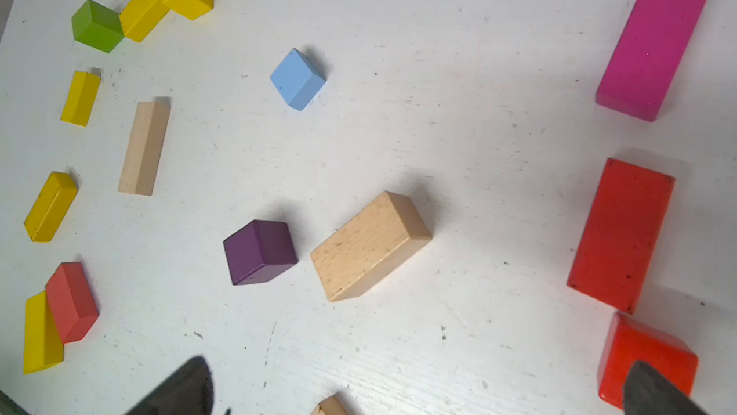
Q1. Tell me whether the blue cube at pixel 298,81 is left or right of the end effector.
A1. left

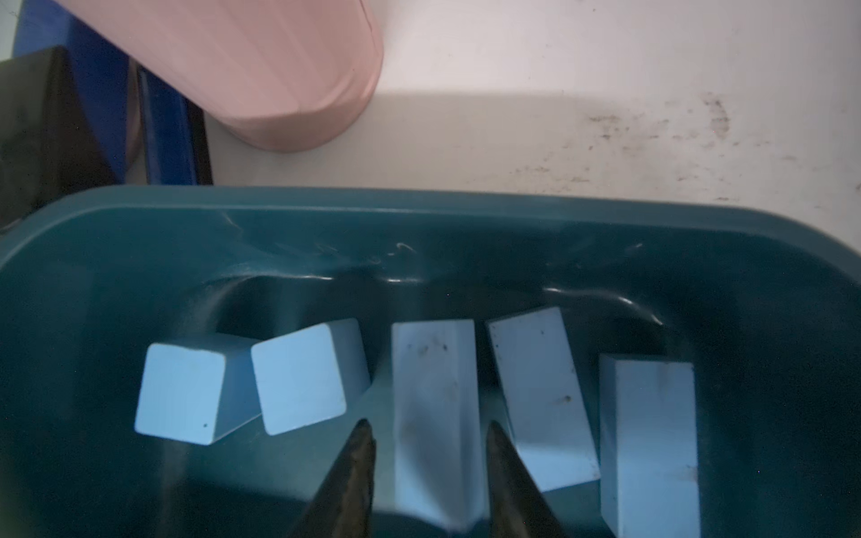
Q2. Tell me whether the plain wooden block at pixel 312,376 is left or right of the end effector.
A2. left

